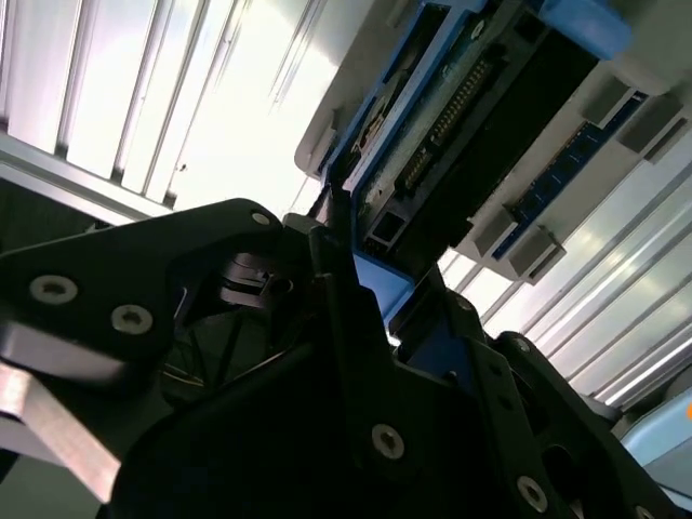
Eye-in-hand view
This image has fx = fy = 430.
Comparing how far the spot at pixel (569,134) and the spot at pixel (626,242) are from the camera, the nearer is the spot at pixel (569,134).
Measured from the camera, the closer of the spot at pixel (116,249) and the spot at pixel (70,56) is the spot at pixel (116,249).
The spot at pixel (238,48) sits 26.7 cm from the camera.
Seen from the camera, of the spot at pixel (613,221) and the spot at pixel (477,122) the further one is the spot at pixel (613,221).
The spot at pixel (116,249) lies at a distance from the spot at pixel (626,242) of about 37.0 cm.
A straight line from the spot at pixel (613,221) to the spot at pixel (238,48) would be 29.7 cm long.
